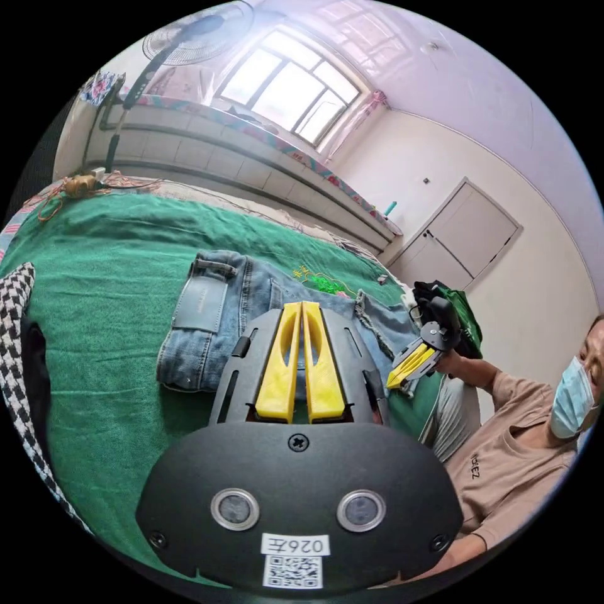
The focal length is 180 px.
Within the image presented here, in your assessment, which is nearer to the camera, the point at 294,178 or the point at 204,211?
the point at 204,211

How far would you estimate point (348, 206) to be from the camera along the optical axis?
1737mm

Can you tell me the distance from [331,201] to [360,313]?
1.545 m

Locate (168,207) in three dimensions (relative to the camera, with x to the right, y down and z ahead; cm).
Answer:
(-34.4, -25.5, 33.0)

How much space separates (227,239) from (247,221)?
138 millimetres

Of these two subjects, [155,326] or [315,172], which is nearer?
[155,326]

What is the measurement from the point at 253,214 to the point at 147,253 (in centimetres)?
45.9

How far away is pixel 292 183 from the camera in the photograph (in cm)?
128.4

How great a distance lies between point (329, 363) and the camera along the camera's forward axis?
0.263 ft

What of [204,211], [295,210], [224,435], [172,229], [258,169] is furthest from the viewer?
[295,210]

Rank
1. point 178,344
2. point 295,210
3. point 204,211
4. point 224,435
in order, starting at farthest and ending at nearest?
point 295,210 > point 204,211 > point 178,344 > point 224,435

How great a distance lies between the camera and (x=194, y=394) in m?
0.175

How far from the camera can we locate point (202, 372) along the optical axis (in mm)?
163

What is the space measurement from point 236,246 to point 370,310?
44.4 centimetres

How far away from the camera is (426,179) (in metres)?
2.166

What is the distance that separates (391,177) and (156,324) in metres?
3.905

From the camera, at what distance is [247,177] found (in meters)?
1.086

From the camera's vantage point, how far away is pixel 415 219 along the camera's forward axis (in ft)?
7.775

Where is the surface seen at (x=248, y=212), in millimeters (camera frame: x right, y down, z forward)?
(-212, -361, 606)

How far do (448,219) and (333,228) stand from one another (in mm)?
1977

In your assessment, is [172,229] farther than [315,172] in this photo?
No

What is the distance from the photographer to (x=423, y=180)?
7.255ft

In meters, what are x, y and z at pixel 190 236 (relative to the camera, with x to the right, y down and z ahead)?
(-0.263, -0.163, 0.343)
